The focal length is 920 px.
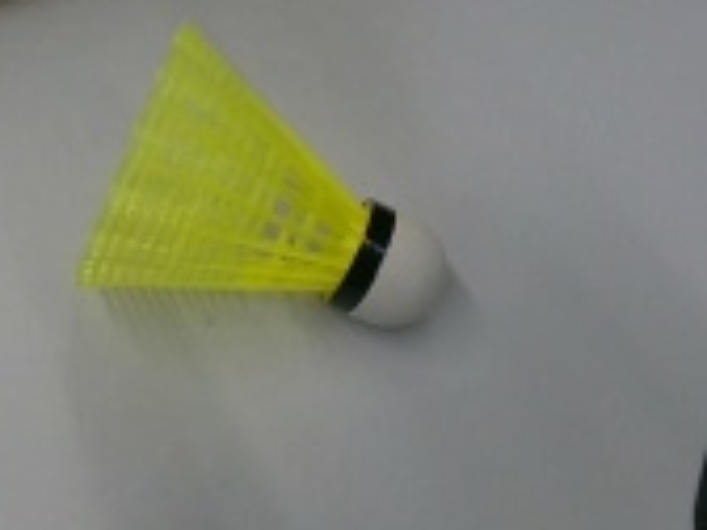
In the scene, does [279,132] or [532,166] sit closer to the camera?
[279,132]

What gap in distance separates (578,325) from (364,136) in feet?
0.243

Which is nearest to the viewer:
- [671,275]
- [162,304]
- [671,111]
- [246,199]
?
[246,199]

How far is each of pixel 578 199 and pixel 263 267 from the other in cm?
9.1

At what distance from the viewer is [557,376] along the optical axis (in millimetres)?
227

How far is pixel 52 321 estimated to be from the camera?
0.711 feet

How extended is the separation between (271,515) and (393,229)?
0.069 m

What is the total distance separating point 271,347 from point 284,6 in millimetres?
113

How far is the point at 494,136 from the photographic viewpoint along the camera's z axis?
26.2 cm

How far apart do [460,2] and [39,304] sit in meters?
0.155

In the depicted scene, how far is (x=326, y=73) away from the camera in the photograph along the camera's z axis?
267 mm

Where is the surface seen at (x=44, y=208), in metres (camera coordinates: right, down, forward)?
(-0.082, -0.015, 0.233)

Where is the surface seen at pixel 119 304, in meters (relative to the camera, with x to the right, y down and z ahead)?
(-0.058, 0.010, 0.221)

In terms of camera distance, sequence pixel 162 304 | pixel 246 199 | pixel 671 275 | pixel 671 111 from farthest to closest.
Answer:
pixel 671 111
pixel 671 275
pixel 162 304
pixel 246 199

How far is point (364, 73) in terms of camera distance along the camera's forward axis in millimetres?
268

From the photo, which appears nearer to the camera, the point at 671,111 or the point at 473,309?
the point at 473,309

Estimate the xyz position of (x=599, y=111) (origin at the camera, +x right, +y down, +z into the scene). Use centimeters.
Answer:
(6.5, -4.2, 27.0)

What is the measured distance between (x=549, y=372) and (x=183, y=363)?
0.281ft

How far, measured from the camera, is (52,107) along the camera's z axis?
0.249 meters

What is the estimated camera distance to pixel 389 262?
212 mm

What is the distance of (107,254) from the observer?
0.210 meters

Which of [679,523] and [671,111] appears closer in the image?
[679,523]

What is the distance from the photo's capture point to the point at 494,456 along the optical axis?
215 millimetres
